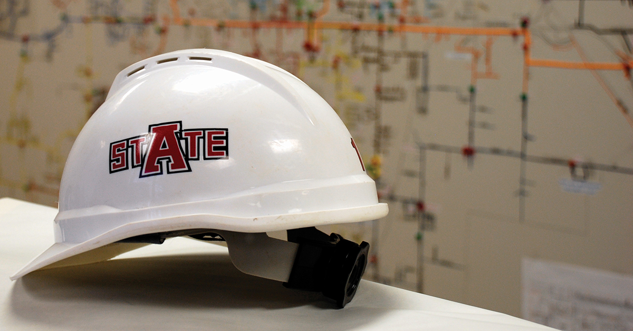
As the crow flies, the a-state logo decal at <168, 148> to the hard hat brim at <180, 223> is 2.3 inches.
The physical length of the a-state logo decal comes to roughly 3.4 inches.
From the lens, the hard hat brim is about 21.6 inches away.
The picture puts the white hard hat at a depth of 22.1 inches.
The true length of the hard hat brim, not its pixel size, is 11.0 inches.
